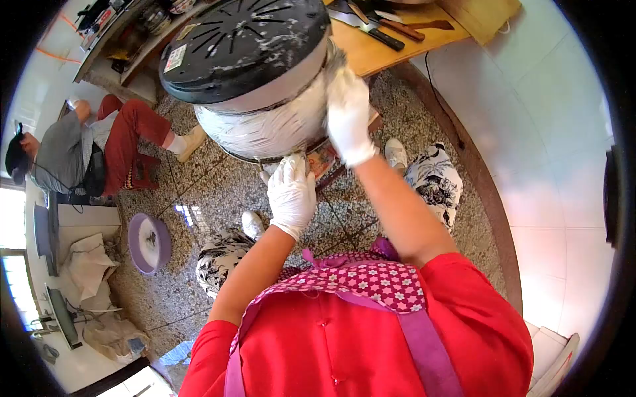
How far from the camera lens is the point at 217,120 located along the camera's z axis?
0.29m

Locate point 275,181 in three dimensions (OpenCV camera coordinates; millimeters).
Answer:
(-61, -28, 366)

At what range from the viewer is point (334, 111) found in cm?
27.9

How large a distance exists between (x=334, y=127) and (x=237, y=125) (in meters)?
0.15

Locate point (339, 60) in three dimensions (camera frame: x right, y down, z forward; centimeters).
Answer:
(4.5, -20.9, 25.9)

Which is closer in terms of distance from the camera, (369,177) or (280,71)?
(280,71)

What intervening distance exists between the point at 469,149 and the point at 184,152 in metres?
1.47

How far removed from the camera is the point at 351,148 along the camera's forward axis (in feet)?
0.95

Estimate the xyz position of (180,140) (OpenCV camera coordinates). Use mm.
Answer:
(-668, -293, 871)

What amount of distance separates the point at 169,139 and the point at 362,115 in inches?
37.16

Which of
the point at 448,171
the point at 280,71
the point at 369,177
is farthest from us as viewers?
the point at 448,171

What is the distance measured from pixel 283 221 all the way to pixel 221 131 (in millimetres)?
194

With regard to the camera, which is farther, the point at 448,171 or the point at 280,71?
the point at 448,171

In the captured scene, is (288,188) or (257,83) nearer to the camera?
(257,83)

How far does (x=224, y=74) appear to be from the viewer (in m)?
0.19

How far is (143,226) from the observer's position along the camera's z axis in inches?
35.00

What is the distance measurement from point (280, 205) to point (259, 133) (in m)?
0.14

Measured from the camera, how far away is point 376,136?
83.2 centimetres

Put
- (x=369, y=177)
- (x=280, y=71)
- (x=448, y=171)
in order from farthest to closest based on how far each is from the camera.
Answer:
(x=448, y=171) > (x=369, y=177) > (x=280, y=71)

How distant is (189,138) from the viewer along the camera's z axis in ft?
3.03

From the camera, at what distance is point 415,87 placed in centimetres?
83.6

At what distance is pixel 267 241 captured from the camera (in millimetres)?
338

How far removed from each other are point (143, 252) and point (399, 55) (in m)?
1.51
